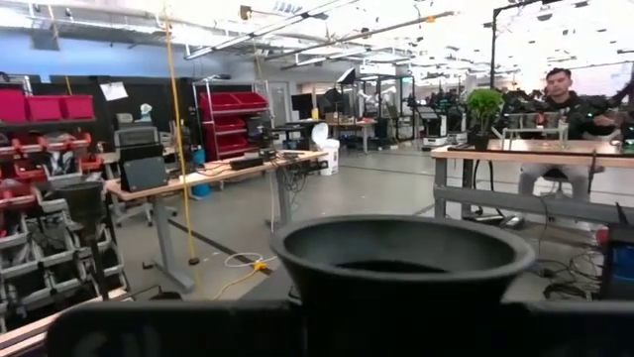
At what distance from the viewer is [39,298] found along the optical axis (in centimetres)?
175.2

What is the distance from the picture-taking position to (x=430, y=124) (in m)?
6.613

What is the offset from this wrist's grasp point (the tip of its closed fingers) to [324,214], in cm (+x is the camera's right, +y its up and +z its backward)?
(5.1, -36.1, -346.5)

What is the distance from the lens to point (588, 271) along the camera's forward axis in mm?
2039

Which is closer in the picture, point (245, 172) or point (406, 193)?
point (245, 172)

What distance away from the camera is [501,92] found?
2207 mm

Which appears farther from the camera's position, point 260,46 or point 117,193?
point 260,46

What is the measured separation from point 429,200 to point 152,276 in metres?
2.918

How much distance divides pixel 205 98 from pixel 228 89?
59.9 cm

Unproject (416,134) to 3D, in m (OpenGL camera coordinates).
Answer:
(2.012, 0.951, -6.596)

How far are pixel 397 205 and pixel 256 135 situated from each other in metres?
2.625

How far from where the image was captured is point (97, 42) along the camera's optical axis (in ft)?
14.593

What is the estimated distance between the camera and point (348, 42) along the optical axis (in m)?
5.848

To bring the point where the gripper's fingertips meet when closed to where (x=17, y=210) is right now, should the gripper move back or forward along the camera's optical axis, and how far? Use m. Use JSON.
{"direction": "forward", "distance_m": 1.565}

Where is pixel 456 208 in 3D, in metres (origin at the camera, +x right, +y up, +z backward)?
(1.132, -0.232, -2.635)

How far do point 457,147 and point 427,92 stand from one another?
4280mm

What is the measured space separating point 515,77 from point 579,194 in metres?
2.996

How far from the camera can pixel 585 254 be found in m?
2.223

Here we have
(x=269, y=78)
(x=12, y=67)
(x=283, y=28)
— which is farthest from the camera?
(x=269, y=78)

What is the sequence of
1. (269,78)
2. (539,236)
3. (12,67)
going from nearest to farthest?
1. (539,236)
2. (12,67)
3. (269,78)

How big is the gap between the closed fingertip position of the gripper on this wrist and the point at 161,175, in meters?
2.197

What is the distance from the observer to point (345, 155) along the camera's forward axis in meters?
6.675

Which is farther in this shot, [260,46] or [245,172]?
[260,46]

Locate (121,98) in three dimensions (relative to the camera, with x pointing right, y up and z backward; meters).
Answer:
(-2.853, 1.181, -4.587)

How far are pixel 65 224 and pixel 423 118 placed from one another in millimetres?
6052

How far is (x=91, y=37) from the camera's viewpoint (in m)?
4.378

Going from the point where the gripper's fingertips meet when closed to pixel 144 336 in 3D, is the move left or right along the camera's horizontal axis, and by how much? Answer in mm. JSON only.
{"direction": "left", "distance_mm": 30}
